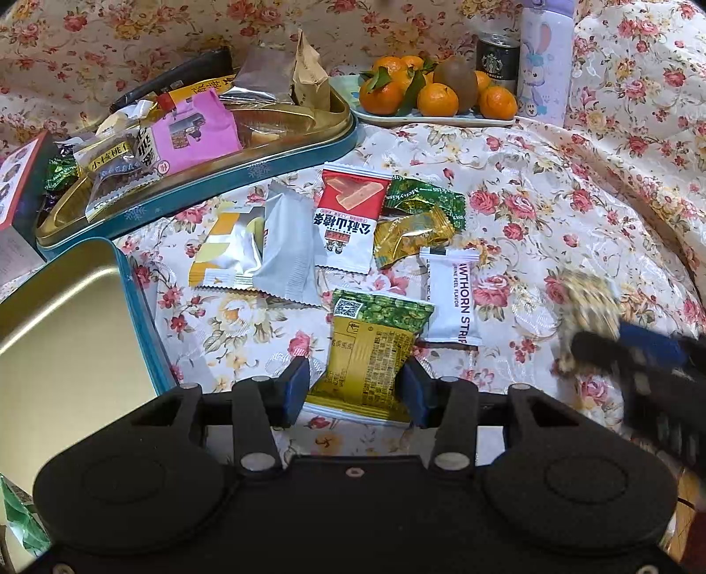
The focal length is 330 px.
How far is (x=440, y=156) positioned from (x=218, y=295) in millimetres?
206

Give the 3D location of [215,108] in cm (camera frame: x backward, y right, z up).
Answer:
(-21.9, -11.3, 14.4)

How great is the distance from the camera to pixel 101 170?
0.174 meters

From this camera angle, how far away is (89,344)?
163 millimetres

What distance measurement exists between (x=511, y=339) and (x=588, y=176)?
9.20 inches

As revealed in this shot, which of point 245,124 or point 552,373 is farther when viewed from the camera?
point 245,124

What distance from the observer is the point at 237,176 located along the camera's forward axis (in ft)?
0.726

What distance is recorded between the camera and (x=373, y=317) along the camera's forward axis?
15.1 centimetres

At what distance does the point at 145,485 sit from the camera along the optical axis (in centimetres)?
4.4

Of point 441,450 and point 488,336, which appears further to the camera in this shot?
point 488,336

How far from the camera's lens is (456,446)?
64 millimetres

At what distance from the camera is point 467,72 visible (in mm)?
276

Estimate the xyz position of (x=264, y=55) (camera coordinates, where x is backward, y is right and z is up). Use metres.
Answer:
(-0.272, -0.097, 0.241)

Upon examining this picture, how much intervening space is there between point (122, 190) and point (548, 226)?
1.072 ft

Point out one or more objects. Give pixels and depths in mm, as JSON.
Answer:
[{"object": "white hawthorn strip bar", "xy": [450, 296], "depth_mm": 176}, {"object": "pink packet", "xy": [194, 128], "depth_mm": 213}, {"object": "gold candy wrapper", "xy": [411, 236], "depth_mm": 195}, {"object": "yellow-silver packet", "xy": [225, 247], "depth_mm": 190}, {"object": "floral cloth", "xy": [552, 186], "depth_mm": 250}, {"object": "open teal tin", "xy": [274, 166], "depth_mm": 229}]

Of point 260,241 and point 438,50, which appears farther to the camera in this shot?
point 438,50

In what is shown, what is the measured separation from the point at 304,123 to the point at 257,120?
1.56 inches

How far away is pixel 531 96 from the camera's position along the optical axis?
289 millimetres
